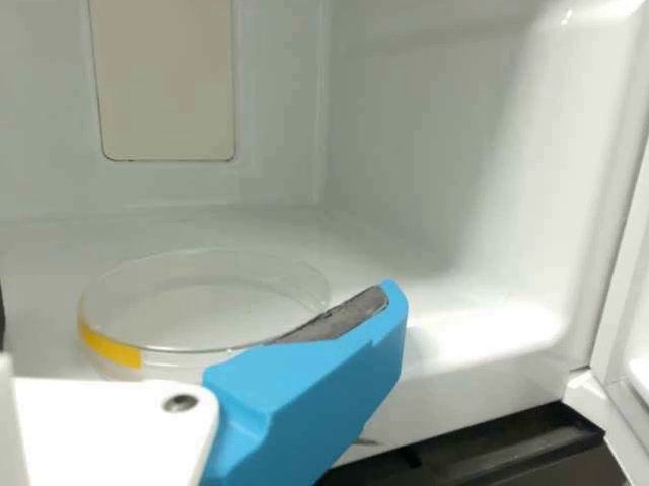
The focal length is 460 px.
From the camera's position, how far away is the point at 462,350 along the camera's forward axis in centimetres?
15.8

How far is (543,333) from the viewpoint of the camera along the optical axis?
0.170m

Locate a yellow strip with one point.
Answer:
(110, 347)

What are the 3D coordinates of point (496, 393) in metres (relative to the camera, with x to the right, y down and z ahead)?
(0.062, 0.054, 0.165)

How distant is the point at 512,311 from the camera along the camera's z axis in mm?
185

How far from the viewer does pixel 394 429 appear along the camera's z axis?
15.3 centimetres

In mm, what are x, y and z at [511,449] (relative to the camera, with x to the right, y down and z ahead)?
(68, 75, 167)

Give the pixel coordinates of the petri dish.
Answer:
[203, 303]

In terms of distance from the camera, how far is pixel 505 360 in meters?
0.162

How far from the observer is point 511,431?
172 mm

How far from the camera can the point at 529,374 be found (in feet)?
0.555

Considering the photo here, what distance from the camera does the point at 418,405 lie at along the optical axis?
153 millimetres
